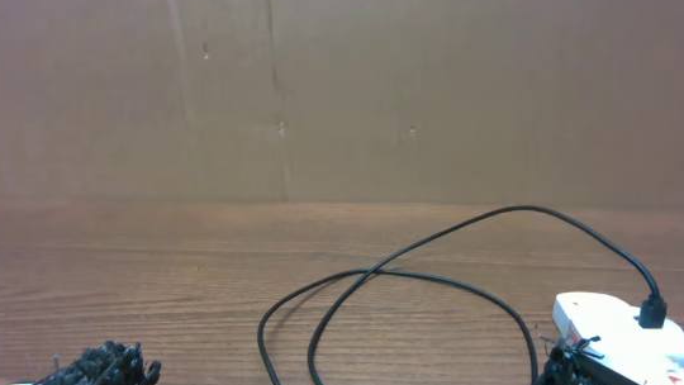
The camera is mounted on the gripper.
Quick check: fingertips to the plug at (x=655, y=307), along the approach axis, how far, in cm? 15.4 centimetres.
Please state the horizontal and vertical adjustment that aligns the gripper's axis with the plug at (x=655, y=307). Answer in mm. Right: 208 millimetres and down: 100 millimetres.
